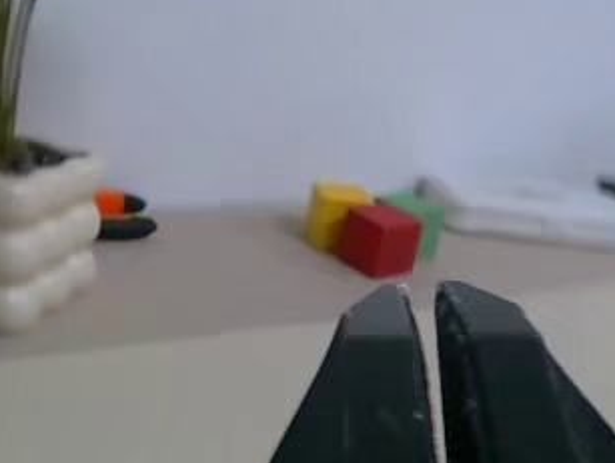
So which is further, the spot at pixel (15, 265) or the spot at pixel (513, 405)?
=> The spot at pixel (15, 265).
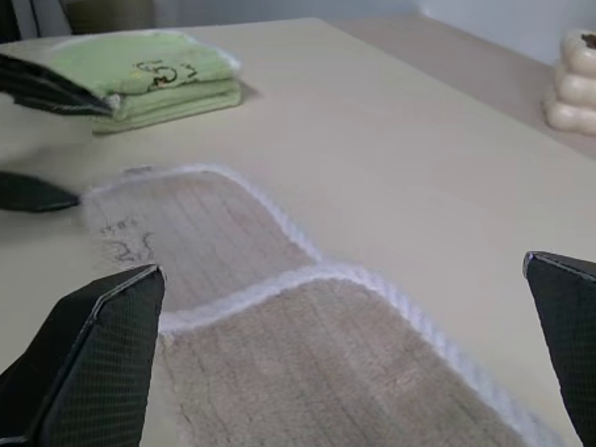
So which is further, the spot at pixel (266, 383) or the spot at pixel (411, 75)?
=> The spot at pixel (411, 75).
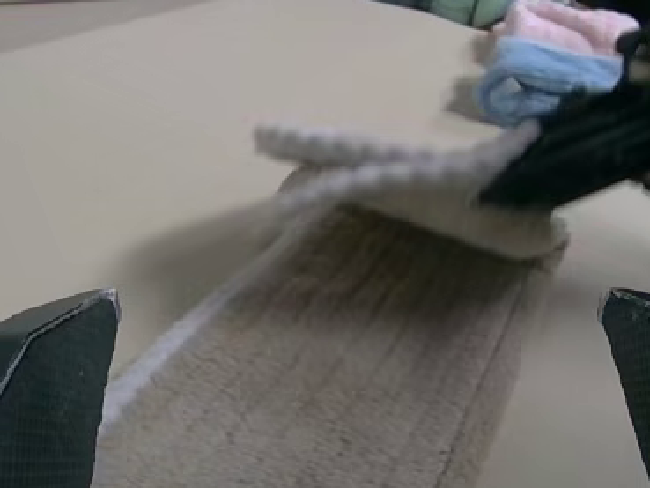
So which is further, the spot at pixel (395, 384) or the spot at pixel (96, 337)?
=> The spot at pixel (395, 384).
